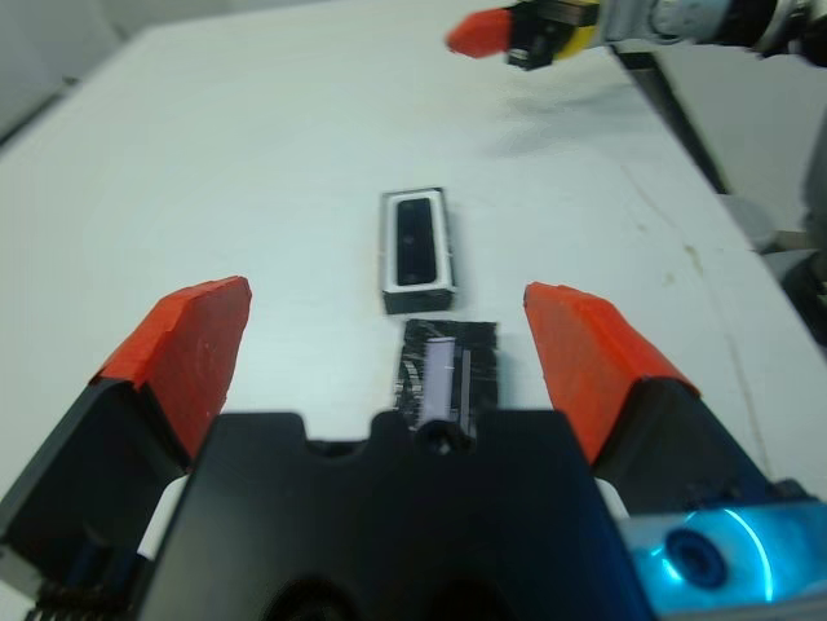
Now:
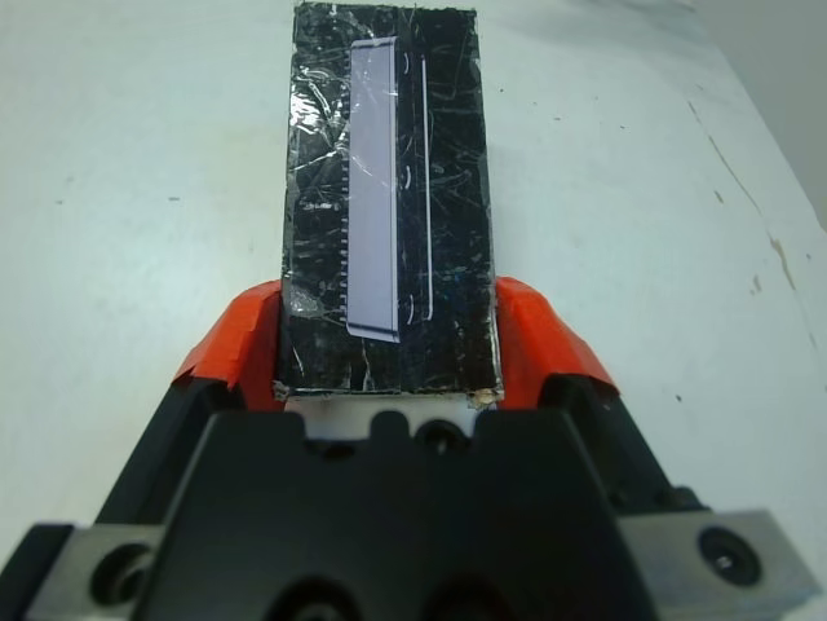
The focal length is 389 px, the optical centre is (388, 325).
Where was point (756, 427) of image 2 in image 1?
[694, 369]
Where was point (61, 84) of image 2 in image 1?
[257, 262]
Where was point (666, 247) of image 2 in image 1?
[619, 266]
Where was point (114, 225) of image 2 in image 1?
[297, 325]
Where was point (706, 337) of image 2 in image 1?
[651, 318]
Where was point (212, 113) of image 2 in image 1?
[331, 258]
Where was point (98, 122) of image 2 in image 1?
[279, 277]
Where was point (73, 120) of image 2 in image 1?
[268, 279]
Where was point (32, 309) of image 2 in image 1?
[272, 369]
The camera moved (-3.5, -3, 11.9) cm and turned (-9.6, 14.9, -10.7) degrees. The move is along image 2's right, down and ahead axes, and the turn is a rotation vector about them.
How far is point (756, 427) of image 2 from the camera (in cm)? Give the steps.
Match in image 1: (694, 369)
Lens distortion: small
Corrected for the turn = (694, 369) rotated by (9.6, -14.9, 10.7) degrees = (548, 341)
Disparity in x = 548 - 756 = -208 px
Pixels from centre = 548 - 388 = 160 px
Depth = (focal length * move right - pixels from centre * move ahead) / disparity = (389 * (-3.5) - 160 * 11.9) / (-208) = (-1361.5 - 1904) / (-208) = -3265.5 / (-208) = 15.7 cm
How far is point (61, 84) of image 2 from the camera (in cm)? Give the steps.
Match in image 1: (257, 262)
Lens distortion: too large to triangulate
Estimated depth ≈ 16.7 cm
